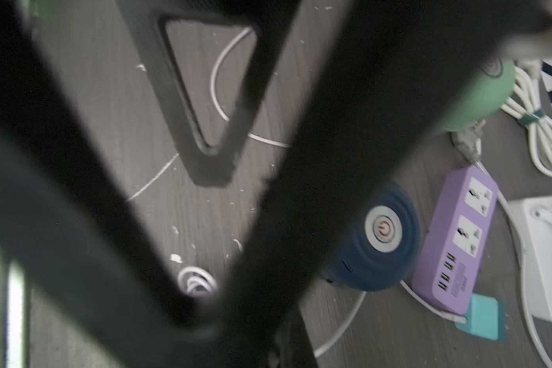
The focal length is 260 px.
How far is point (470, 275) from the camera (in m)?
0.288
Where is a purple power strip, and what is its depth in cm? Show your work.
Position in the image: (446, 270)
Opposite edges: (436, 306), (478, 168)
Size in pixels = √((478 − 436)² + (306 − 168)²) = 144 px
Actual size ≈ 16.0 cm
Depth = focal length × actual size / size in pixels = 260 × 16.0 / 144 = 28.9 cm
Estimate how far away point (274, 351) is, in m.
0.070
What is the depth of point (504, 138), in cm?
38.3
